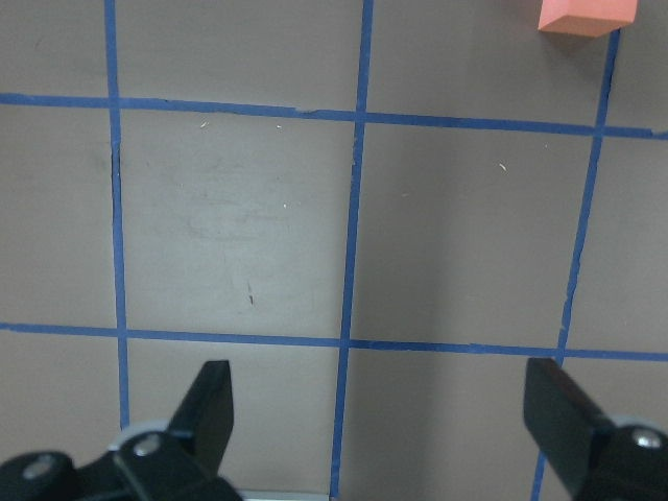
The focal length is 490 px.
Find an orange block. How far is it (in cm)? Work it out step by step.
Position in the image: (588, 18)
Opposite edges: (540, 18), (634, 18)
Size in the image = 634 - 540 = 94 px
Actual size ≈ 8.0 cm
Distance = focal length × actual size / size in the image = 490 × 8.0 / 94 = 41.7 cm
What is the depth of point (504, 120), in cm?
48.4
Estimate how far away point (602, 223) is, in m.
0.510
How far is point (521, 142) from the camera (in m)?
0.489
